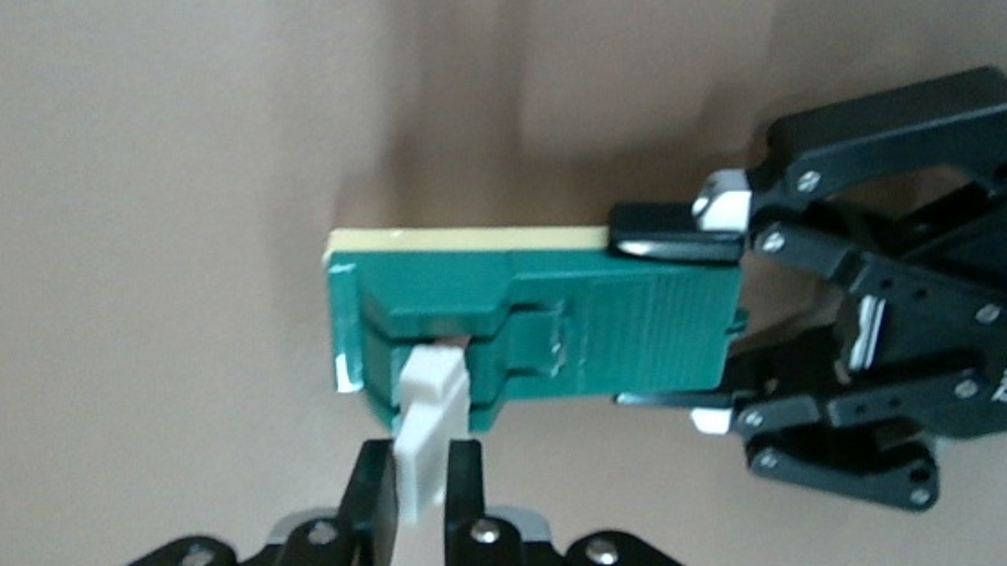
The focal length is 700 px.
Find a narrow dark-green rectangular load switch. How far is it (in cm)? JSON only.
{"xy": [563, 317], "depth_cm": 19.8}
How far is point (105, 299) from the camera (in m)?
0.22
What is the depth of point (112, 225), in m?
0.21
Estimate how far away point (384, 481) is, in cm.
14.3
